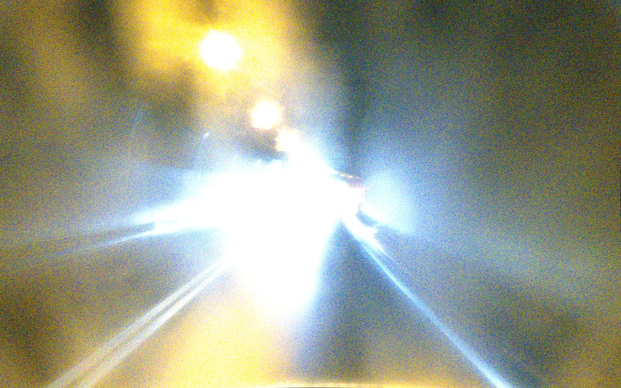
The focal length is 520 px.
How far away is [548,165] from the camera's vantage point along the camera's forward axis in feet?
24.4

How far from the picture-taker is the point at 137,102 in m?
19.0

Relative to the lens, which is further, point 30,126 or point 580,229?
point 30,126

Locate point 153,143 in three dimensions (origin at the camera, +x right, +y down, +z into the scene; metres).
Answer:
(-6.97, -1.94, 22.43)

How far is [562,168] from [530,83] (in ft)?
5.06

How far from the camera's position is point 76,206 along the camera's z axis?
1553cm

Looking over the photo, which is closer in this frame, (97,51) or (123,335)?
(123,335)

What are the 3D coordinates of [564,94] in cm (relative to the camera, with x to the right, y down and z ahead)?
(328, -121, 688)

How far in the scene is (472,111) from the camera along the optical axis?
10.5m

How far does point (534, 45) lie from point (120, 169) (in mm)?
15625

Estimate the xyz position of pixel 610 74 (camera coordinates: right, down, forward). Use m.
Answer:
(3.29, -1.23, 5.82)

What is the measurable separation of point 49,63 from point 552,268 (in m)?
12.1

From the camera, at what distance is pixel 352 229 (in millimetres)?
22819

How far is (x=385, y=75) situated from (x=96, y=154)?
31.6 ft

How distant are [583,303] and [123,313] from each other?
5.56 m

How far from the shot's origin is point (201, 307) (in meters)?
7.08

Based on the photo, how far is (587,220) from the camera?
6.29 meters

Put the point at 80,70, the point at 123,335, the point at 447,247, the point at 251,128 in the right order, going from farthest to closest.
1. the point at 251,128
2. the point at 80,70
3. the point at 447,247
4. the point at 123,335

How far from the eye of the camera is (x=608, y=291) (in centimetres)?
566

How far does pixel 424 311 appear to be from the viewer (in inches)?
284

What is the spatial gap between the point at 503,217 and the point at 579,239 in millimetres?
2543

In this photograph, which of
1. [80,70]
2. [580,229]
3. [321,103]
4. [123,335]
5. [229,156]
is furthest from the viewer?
[229,156]

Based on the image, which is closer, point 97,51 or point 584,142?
point 584,142
